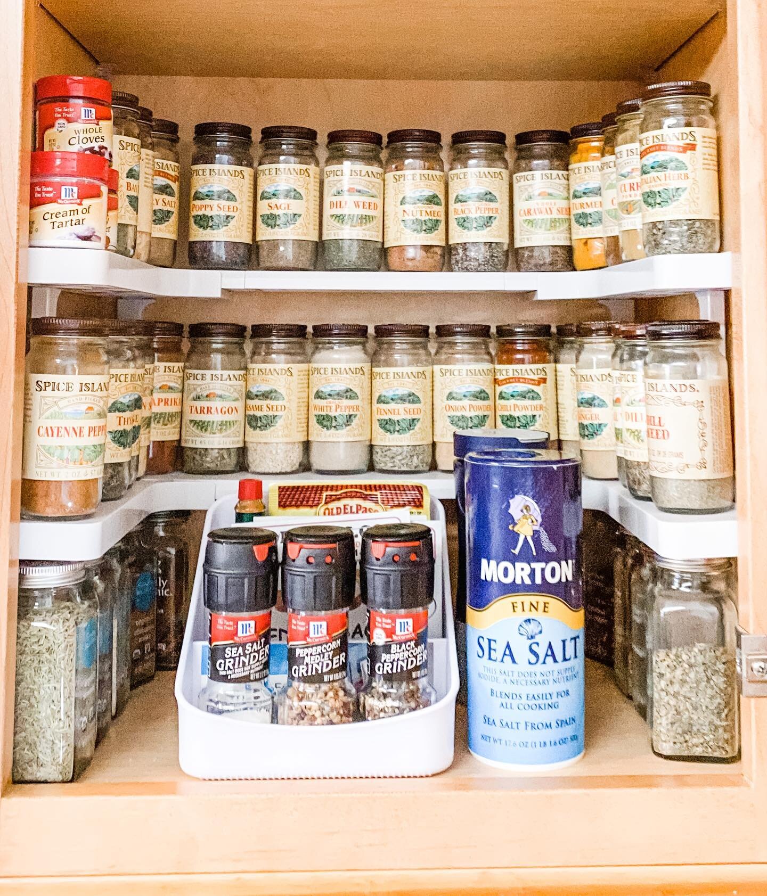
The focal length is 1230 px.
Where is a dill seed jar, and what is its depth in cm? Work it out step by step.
Position in the image: (687, 418)
Edge pixels: (682, 321), (694, 512)
Size in the image = sqrt((694 - 682)**2 + (512 - 321)**2) = 191 px
Actual size ~ 10.9 cm
Distance = focal length * actual size / size in the image = 1230 * 10.9 / 191 = 70.2 cm
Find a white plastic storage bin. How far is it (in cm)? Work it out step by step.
Position in the image: (329, 742)
Edge pixels: (178, 715), (455, 675)
Size in the image = sqrt((455 - 178)**2 + (715 - 675)**2) = 280 px
Actual size ~ 15.3 cm
Distance = focal length * actual size / size in the image = 1230 * 15.3 / 280 = 67.2 cm
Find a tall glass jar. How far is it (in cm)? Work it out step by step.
Position in the image: (693, 660)
Edge pixels: (691, 560), (698, 761)
Size in the image = sqrt((698 - 691)**2 + (761 - 560)**2) = 201 px
Actual size ~ 11.4 cm
Distance = focal length * actual size / size in the image = 1230 * 11.4 / 201 = 69.8 cm
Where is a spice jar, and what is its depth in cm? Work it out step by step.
Position in the image: (64, 418)
Edge pixels: (59, 516), (68, 319)
Size in the image = sqrt((68 - 59)**2 + (516 - 319)**2) = 197 px
Actual size ~ 11.0 cm
Distance = focal length * actual size / size in the image = 1230 * 11.0 / 197 = 68.7 cm
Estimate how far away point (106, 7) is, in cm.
75.1
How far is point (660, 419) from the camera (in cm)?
70.5
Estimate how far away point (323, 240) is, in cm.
84.1
